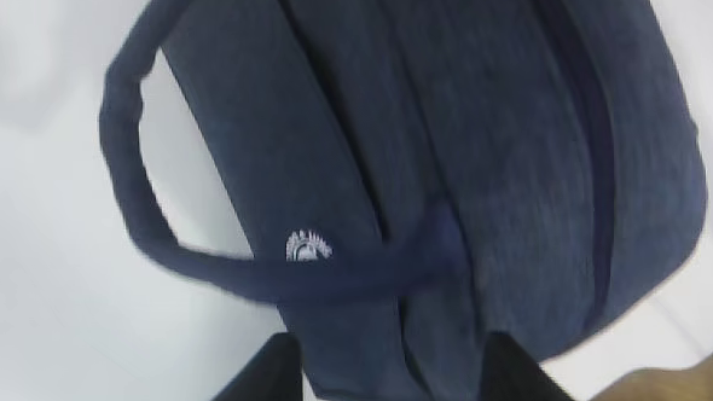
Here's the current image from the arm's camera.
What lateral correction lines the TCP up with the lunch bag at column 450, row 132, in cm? Right 1.7 centimeters
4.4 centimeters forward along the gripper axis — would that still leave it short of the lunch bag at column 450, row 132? Yes
